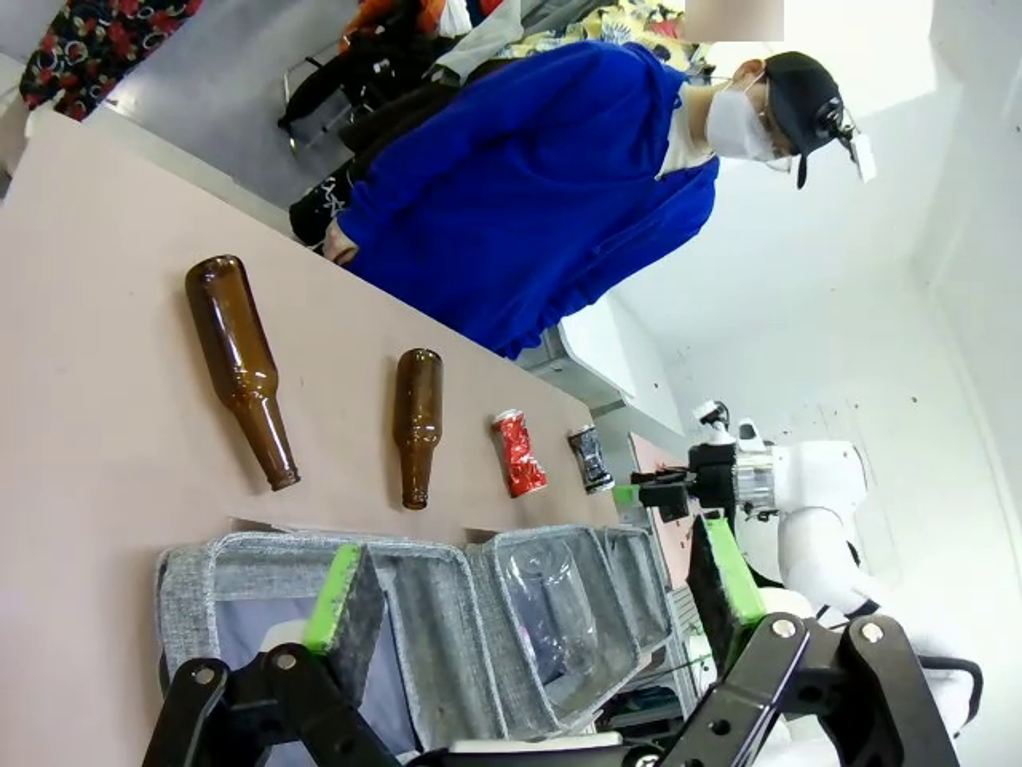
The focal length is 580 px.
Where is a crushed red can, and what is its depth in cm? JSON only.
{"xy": [522, 472], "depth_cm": 83.8}
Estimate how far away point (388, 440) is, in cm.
62.4
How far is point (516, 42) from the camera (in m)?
1.162
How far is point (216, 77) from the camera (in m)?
1.663
